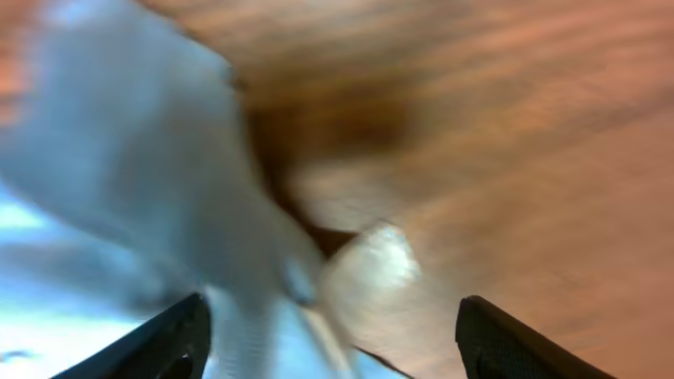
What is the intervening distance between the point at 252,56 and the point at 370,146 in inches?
1.89

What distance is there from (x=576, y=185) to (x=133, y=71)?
0.160 metres

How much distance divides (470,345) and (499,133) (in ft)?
0.234

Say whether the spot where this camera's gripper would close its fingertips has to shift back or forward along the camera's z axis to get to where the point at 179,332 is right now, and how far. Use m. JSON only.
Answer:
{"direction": "back", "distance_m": 0.019}

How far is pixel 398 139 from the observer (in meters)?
0.118

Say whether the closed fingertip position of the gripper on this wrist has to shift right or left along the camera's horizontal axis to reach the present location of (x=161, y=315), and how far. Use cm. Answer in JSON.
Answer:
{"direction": "left", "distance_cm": 3.9}

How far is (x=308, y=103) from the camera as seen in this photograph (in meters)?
0.112

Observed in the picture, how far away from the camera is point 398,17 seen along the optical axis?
10.4 centimetres

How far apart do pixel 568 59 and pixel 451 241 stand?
7.4 cm

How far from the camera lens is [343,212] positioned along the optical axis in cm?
12.6

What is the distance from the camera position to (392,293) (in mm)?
140

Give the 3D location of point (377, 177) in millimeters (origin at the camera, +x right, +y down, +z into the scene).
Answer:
(16, -4, 122)

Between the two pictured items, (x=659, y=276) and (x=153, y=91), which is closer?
(x=153, y=91)

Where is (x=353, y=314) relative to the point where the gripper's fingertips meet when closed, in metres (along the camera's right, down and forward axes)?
(0.008, 0.018, 0.048)

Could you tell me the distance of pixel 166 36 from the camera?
10.2 cm

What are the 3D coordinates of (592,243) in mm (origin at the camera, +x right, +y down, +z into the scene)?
(105, 23, 137)

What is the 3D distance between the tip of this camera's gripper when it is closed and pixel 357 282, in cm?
4.4

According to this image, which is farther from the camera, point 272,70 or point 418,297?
point 418,297

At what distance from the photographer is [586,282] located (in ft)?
0.472

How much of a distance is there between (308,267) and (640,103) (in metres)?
0.133

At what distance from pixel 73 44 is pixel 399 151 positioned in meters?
0.107

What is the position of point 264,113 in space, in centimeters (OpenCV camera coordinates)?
(-2.3, -2.5, 11.2)

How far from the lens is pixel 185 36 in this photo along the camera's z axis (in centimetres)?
10.3

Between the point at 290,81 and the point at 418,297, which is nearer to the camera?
the point at 290,81

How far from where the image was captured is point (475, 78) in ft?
0.367
